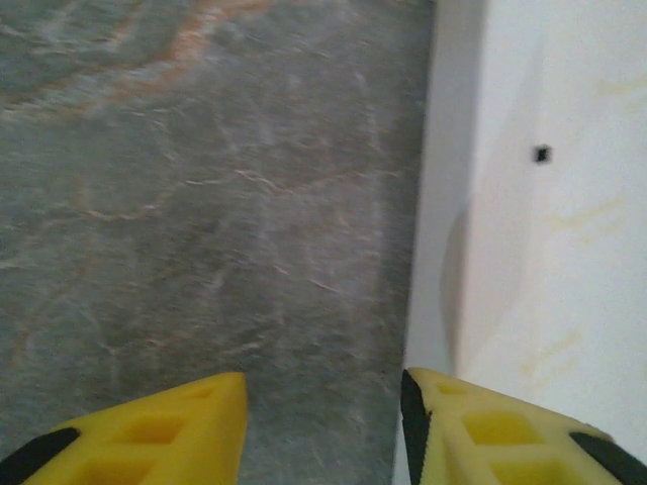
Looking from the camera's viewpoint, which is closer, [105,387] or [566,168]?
[105,387]

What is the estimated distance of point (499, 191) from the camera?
0.12m

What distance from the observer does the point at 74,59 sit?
0.309 ft

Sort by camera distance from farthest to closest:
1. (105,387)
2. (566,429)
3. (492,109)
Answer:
(492,109), (105,387), (566,429)

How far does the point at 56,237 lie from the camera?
3.68 inches

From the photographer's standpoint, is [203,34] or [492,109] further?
[492,109]

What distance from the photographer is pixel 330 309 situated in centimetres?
11.2

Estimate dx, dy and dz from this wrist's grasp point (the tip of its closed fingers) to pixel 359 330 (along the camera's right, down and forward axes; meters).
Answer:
(0.011, -0.009, 0.021)

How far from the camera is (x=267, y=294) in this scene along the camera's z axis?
4.23 inches

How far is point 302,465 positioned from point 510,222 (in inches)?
3.76

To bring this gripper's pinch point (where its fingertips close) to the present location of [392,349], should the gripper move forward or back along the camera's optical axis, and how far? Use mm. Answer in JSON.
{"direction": "forward", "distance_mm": 24}

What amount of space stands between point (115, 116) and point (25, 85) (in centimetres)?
2.0

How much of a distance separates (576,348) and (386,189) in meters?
0.09

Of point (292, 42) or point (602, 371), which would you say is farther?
point (602, 371)

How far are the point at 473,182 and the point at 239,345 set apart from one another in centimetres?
8.4

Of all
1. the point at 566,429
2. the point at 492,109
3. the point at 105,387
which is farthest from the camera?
the point at 492,109

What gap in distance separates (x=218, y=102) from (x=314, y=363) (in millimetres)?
75

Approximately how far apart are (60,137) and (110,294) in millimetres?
39

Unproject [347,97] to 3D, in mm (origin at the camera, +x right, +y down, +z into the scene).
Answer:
(8, -42, 113)

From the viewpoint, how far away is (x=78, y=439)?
0.205ft

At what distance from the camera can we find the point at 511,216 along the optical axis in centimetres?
12.5

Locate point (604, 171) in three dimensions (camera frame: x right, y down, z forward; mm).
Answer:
(98, -25, 136)

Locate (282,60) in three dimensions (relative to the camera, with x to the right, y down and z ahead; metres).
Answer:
(-0.010, -0.050, 0.108)

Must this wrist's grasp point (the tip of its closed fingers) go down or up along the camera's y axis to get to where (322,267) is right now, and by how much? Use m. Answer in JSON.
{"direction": "up", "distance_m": 0.028}

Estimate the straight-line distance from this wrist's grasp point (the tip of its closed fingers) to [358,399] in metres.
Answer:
0.03

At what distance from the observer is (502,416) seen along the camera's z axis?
6.9 centimetres

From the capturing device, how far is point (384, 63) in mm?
117
